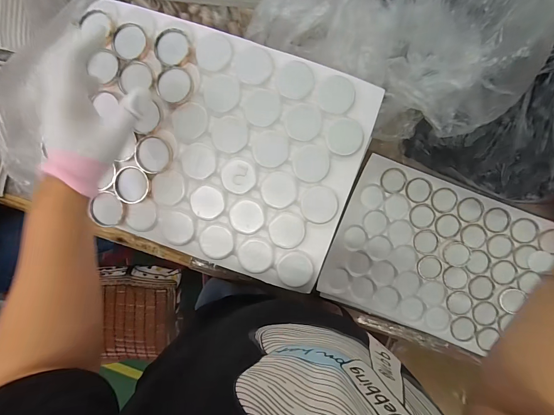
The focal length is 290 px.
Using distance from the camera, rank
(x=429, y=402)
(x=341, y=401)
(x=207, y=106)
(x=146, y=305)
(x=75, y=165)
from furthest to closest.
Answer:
1. (x=146, y=305)
2. (x=207, y=106)
3. (x=75, y=165)
4. (x=429, y=402)
5. (x=341, y=401)

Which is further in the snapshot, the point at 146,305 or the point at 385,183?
the point at 146,305

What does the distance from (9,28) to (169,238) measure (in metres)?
0.58

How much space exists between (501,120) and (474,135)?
45mm

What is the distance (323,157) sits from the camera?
0.39 m

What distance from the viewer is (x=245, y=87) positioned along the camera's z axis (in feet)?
1.25

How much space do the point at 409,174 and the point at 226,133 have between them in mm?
403

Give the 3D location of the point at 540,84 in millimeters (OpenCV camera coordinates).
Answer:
(440, -206, 482)

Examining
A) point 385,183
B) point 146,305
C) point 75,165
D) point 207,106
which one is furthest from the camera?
point 146,305

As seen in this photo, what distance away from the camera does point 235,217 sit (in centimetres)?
39.7

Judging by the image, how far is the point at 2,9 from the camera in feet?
1.82

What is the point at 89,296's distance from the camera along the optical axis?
12.33 inches

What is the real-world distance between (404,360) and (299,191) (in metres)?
0.78

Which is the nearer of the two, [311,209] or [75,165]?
[75,165]

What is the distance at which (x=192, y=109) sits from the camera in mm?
387

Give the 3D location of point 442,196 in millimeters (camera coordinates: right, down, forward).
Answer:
(342, -23, 601)

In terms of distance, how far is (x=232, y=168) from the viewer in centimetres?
39.0

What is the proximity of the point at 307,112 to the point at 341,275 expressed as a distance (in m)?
0.37

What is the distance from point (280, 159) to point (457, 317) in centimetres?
53.1

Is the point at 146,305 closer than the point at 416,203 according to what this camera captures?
No

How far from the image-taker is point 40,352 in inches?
10.88

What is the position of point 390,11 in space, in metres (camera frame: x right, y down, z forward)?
(0.178, -0.310, 0.454)

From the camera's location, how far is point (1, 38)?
56.9 centimetres
